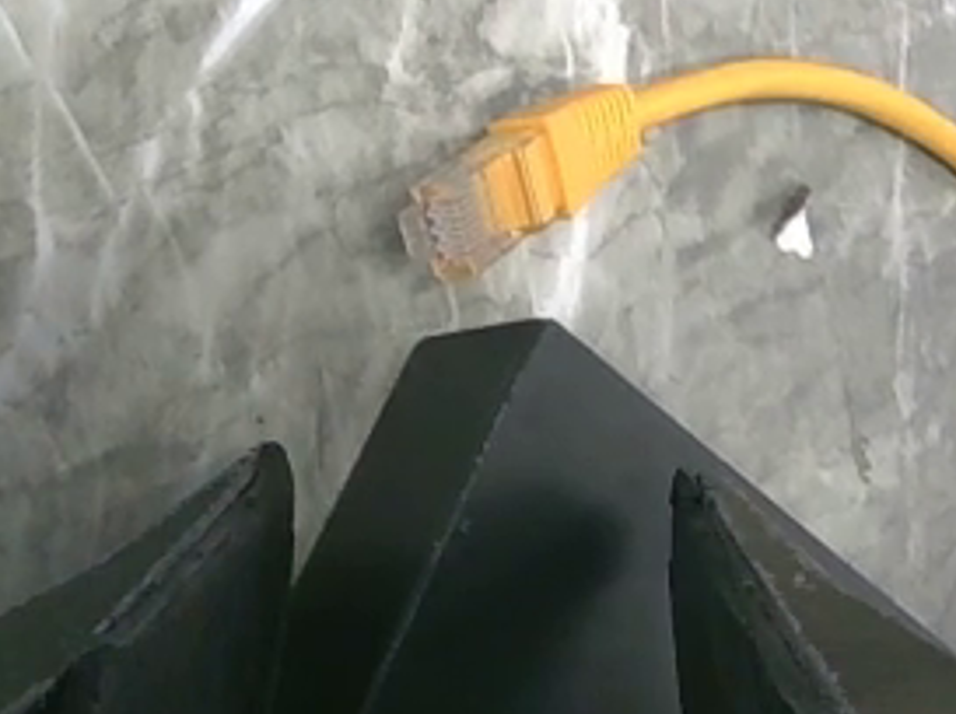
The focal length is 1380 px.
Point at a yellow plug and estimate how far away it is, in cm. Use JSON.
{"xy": [551, 155], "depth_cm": 16.9}
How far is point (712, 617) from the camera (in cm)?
11.9
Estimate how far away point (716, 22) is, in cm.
21.0
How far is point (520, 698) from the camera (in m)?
0.14
